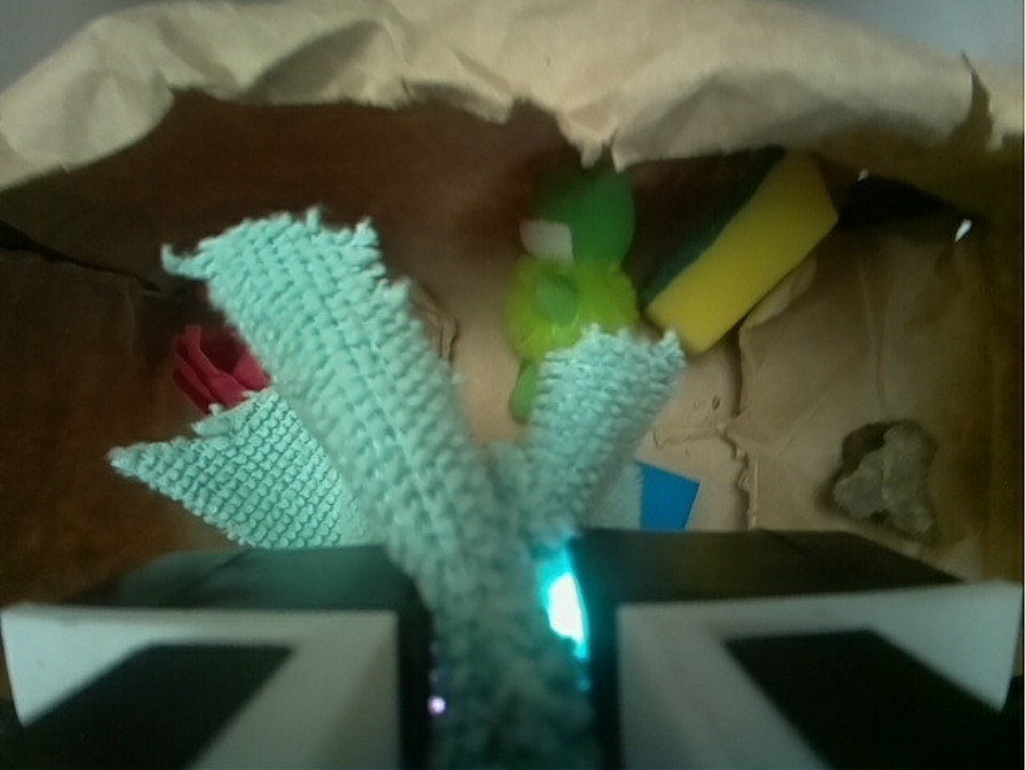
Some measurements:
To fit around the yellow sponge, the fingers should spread 2.7 cm.
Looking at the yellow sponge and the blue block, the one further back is the blue block.
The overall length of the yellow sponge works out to 6.2 cm.
